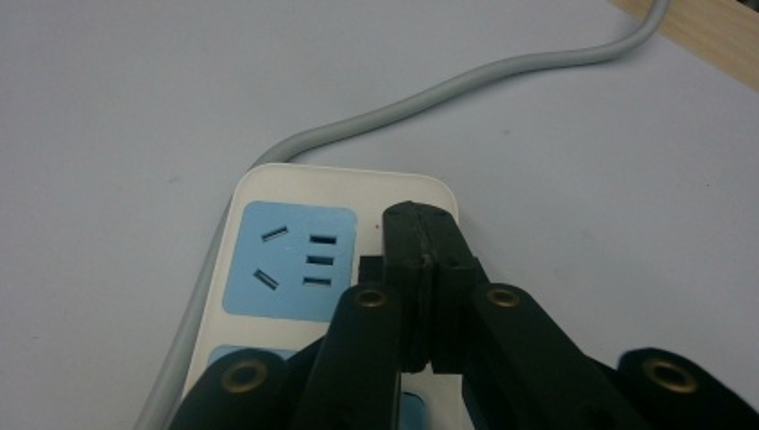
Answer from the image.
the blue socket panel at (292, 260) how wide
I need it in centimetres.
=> I'd say 3.3 cm.
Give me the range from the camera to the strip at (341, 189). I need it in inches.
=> The depth is 4.7 in.
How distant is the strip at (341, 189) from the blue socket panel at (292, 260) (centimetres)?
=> roughly 2.6 cm
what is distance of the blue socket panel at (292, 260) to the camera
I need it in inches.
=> Approximately 4.3 in.
